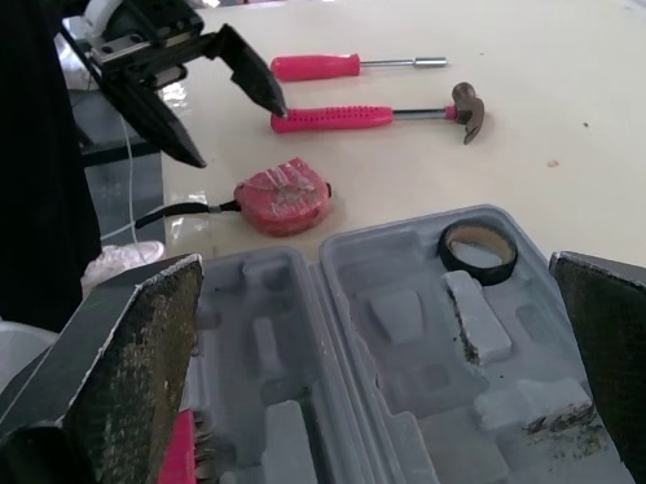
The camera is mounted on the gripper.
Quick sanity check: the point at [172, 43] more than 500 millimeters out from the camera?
no
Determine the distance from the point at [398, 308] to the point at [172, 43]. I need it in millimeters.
203 millimeters
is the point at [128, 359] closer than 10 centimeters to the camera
yes
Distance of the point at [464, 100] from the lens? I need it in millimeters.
421 millimeters
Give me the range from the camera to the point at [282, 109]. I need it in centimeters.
35.2 centimeters
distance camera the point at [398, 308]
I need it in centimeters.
26.6 centimeters
